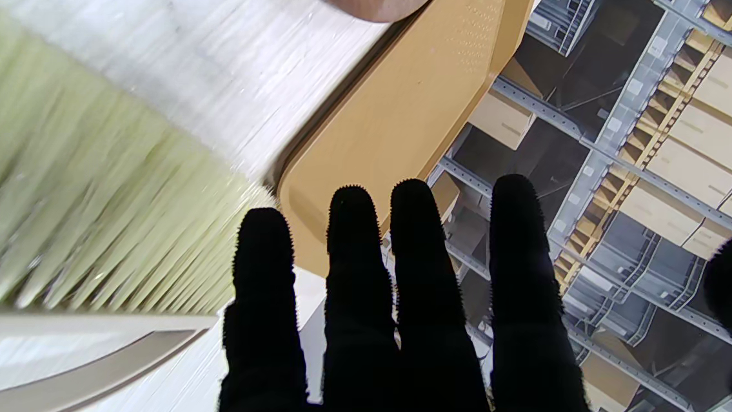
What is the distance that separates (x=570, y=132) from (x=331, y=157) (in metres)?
0.498

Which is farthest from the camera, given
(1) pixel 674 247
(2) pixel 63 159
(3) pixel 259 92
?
(1) pixel 674 247

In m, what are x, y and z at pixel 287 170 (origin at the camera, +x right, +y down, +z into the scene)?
(-0.046, -0.021, 0.211)

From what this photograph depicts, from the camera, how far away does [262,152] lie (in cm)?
19.8

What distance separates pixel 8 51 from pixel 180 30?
5.0cm

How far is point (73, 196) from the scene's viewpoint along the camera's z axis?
0.127 meters

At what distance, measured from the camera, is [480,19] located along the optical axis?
350mm

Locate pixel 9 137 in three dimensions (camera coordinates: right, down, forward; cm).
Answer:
(-10.4, -2.0, 10.5)

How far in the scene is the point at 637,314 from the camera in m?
0.519

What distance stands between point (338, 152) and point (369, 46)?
0.078 m

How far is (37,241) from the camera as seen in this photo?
0.403 feet

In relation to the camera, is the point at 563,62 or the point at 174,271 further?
the point at 563,62

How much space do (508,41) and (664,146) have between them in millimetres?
338

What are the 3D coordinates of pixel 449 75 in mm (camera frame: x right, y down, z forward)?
(89, -138, 368)

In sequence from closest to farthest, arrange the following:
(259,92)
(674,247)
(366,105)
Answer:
1. (259,92)
2. (366,105)
3. (674,247)

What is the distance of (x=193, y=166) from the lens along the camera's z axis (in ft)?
0.541

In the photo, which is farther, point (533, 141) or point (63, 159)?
point (533, 141)

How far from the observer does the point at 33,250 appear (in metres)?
0.123

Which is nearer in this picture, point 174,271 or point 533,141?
point 174,271

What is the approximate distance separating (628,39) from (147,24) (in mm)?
706

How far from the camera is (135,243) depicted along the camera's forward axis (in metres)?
0.157

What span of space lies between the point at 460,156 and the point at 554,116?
169 millimetres

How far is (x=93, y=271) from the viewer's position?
0.146 metres
